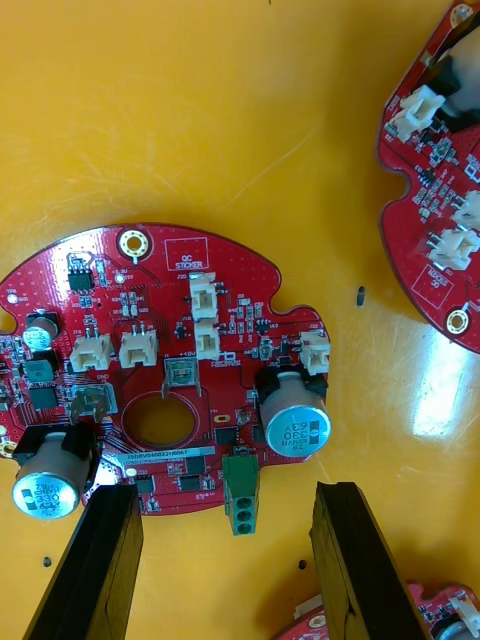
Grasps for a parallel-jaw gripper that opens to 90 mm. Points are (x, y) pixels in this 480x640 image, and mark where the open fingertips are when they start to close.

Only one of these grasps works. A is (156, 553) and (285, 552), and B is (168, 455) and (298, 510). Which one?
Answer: B

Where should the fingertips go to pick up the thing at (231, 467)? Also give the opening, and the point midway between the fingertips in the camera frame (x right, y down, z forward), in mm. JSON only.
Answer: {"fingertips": [[182, 482], [289, 483]], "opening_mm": 32, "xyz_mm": [2, 50, 114]}

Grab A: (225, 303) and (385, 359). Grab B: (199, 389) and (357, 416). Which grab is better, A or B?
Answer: B

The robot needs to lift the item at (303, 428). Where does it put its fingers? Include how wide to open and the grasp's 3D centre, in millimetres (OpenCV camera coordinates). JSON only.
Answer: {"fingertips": [[215, 371], [359, 388]], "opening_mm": 39, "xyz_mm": [15, 18, 100]}

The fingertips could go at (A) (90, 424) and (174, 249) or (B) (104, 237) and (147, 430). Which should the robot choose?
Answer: B

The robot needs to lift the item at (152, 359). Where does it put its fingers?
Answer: [[100, 283], [143, 398]]

